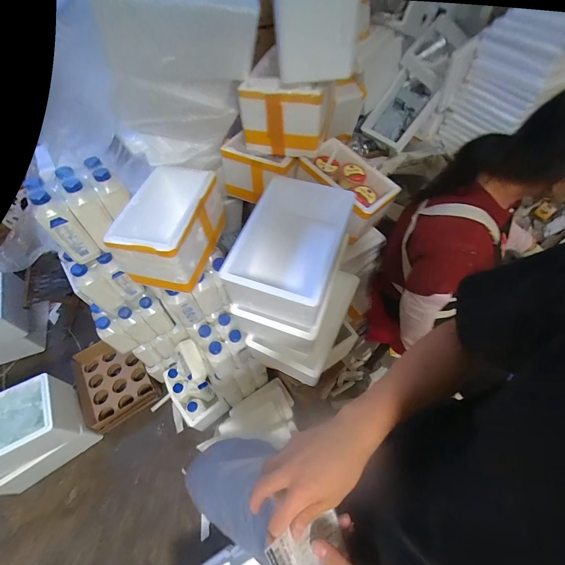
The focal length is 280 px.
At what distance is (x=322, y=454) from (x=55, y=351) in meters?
1.702

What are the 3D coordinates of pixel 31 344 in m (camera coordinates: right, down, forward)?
(-1.210, 0.300, 1.363)

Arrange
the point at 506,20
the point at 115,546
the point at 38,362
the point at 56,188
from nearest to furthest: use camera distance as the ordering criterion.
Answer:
the point at 56,188 → the point at 506,20 → the point at 115,546 → the point at 38,362

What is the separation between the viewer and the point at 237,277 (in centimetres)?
60.9

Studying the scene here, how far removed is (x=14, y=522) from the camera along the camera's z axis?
3.479 feet

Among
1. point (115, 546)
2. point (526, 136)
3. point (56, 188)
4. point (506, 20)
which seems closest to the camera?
point (526, 136)

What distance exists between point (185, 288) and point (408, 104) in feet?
4.331

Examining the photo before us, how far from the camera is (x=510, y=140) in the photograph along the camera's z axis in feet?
2.021

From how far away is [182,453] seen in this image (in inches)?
47.74

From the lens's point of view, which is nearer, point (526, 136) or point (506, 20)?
point (526, 136)

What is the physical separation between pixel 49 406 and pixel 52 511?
0.470 m

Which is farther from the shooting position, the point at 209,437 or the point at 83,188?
the point at 209,437

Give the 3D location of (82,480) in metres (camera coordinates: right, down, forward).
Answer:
(-0.811, 0.803, 1.146)

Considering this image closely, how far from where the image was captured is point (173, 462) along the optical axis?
47.23 inches

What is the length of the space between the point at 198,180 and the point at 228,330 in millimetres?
462

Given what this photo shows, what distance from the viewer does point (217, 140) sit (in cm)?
94.2

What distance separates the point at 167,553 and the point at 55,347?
3.586 ft

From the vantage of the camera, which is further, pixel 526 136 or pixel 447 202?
pixel 447 202

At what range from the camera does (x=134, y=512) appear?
110.7cm

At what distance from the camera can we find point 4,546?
1021mm

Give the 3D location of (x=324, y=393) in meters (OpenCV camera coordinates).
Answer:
(0.189, 0.498, 1.269)

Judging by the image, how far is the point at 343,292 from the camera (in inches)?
33.14

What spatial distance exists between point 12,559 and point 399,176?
2.080 metres
